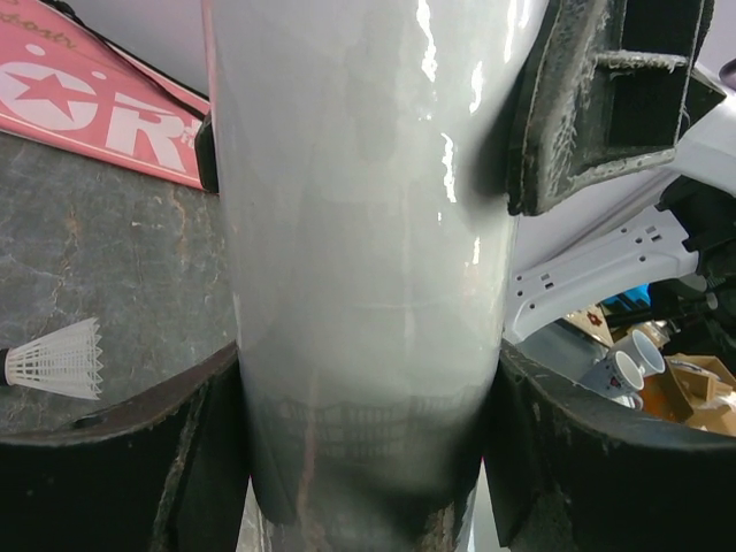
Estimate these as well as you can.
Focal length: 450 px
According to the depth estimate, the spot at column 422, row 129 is 0.069 m from the camera.
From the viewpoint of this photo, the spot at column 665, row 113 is 0.101 m away.
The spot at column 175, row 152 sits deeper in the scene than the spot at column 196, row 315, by 0.087 m.
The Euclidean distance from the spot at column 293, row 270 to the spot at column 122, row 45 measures 0.706 m.
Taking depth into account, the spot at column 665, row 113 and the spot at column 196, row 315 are 0.432 m apart.
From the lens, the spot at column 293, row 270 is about 0.078 m away.
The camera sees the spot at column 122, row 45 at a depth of 0.614 m.
